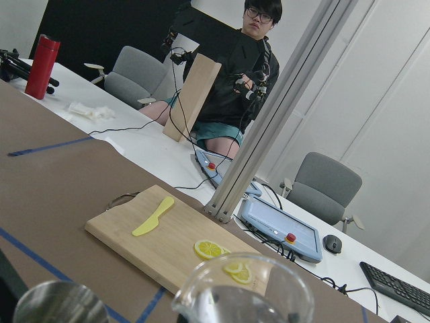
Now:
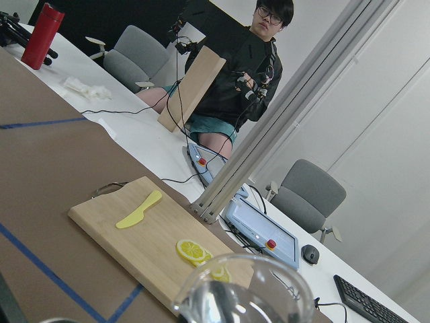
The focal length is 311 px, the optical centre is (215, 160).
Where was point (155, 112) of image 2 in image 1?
[159, 125]
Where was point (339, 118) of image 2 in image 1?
[344, 106]
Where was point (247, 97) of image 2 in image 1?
[248, 97]
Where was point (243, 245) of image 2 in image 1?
[262, 241]
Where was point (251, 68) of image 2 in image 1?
[247, 68]
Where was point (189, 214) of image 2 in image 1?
[204, 215]
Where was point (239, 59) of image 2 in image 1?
[234, 61]
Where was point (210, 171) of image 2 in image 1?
[220, 174]
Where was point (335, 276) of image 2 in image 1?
[361, 263]
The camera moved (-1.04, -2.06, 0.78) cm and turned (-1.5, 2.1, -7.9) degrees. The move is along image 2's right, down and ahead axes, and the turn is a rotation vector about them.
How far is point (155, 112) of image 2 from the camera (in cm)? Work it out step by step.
Match in image 1: (159, 125)
Lens distortion: small
With the camera's turn undone = (159, 125) rotated by (1.5, -2.1, 7.9) degrees = (153, 108)
Parallax in y = 108 - 112 = -4 px, too small to triangulate
Estimated depth ≈ 150.2 cm
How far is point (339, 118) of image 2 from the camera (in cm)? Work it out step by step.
Match in image 1: (344, 106)
Lens distortion: small
With the camera's turn undone = (344, 106) rotated by (1.5, -2.1, 7.9) degrees = (338, 116)
Parallax in y = 116 - 118 = -2 px, too small to triangulate
Estimated depth ≈ 244.5 cm
